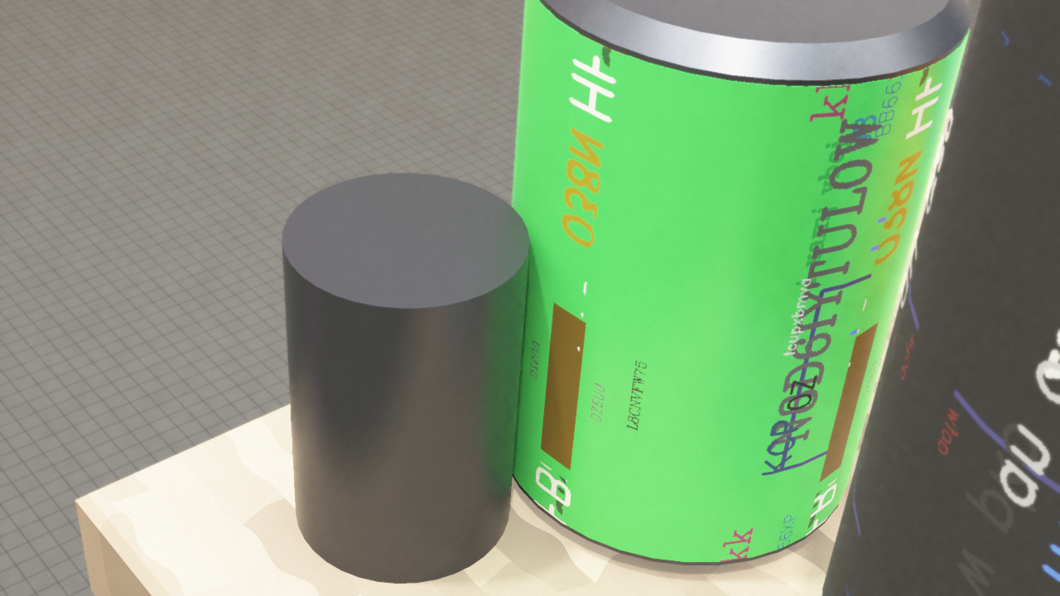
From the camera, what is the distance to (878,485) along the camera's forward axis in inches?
6.67

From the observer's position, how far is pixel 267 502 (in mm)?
274

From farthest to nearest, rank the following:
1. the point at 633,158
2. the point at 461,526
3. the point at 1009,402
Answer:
the point at 461,526 > the point at 633,158 > the point at 1009,402

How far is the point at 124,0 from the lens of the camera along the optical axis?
7.917 feet

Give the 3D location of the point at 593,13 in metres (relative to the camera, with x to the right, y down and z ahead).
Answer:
(0.010, -0.044, 0.212)

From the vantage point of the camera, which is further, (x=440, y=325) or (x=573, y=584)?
(x=573, y=584)

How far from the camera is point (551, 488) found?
0.869ft

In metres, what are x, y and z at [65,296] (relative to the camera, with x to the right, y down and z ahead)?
(-0.574, -0.002, 1.702)

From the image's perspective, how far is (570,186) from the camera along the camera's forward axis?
228 millimetres

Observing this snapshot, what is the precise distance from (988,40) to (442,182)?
0.425 ft

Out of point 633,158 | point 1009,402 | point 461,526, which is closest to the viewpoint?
point 1009,402

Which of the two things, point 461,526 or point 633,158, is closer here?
point 633,158

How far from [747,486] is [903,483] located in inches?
3.53

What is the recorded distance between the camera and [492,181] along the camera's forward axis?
1.991m

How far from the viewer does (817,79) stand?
0.664 ft

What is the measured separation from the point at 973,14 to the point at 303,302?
8.470ft

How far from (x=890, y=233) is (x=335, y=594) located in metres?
0.119

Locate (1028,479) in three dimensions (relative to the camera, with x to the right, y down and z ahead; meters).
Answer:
(0.050, 0.018, 0.140)

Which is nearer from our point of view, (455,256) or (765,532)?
(455,256)

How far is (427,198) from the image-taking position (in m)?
0.249

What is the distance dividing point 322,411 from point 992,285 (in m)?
0.132

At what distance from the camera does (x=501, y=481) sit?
10.19 inches

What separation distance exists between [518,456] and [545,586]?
0.027 metres
